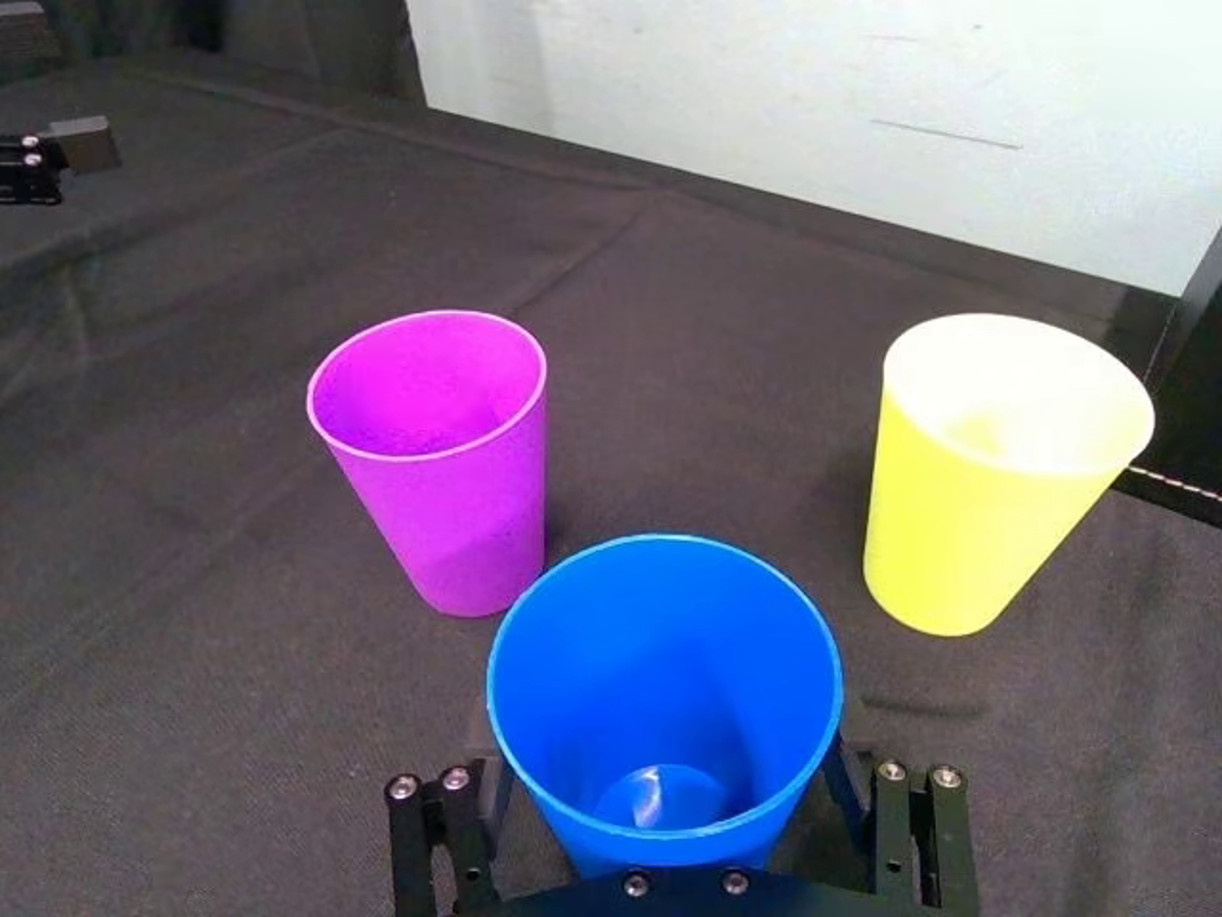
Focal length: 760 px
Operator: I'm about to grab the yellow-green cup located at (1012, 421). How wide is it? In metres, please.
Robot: I'd say 0.06 metres.
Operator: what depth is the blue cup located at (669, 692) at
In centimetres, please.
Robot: Close to 18 centimetres.
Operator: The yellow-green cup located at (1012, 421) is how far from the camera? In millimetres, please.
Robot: Roughly 221 millimetres.
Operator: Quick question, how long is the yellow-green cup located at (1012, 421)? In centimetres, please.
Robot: It's 9 centimetres long.
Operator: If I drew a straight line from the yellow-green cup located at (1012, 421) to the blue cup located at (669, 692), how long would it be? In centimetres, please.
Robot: My estimate is 13 centimetres.
